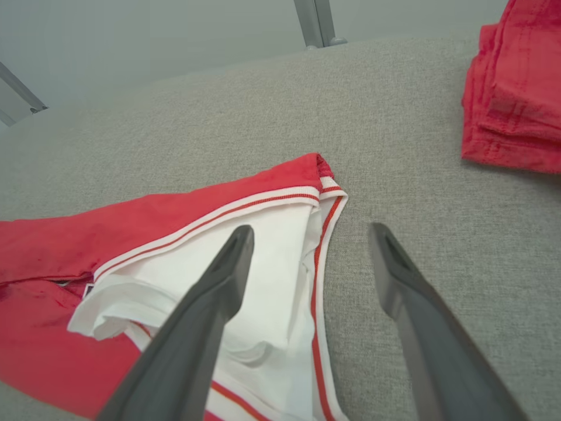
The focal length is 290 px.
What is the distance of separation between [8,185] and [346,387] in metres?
0.483

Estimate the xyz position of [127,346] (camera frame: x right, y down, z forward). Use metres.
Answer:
(-0.093, 0.084, 0.181)

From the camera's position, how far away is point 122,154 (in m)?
0.322

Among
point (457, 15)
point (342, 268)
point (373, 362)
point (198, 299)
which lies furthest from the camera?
point (457, 15)

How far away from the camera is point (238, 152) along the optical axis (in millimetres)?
255

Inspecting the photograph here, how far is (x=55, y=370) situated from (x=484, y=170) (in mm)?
305

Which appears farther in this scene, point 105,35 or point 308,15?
point 105,35

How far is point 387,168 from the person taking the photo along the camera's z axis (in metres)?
0.194

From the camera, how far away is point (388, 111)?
0.225 metres

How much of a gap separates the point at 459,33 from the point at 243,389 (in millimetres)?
342

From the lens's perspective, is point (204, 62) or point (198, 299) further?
point (204, 62)

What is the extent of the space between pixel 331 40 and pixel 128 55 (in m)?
0.524

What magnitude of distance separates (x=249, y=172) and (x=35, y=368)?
20.1 cm

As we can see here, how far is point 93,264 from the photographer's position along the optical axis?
207 mm

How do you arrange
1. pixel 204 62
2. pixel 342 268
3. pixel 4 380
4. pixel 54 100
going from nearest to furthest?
1. pixel 342 268
2. pixel 4 380
3. pixel 204 62
4. pixel 54 100

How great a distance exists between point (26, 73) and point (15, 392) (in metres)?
1.045

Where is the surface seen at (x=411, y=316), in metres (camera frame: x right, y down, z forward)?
(0.033, 0.027, 0.070)

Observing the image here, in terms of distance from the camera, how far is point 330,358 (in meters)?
0.145

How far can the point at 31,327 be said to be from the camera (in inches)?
8.39

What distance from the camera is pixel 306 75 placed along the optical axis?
0.996 ft

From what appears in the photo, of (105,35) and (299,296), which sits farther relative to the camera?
(105,35)

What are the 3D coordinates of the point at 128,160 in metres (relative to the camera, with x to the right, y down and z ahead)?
(-0.158, -0.052, 0.309)

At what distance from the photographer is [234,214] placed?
0.571 ft
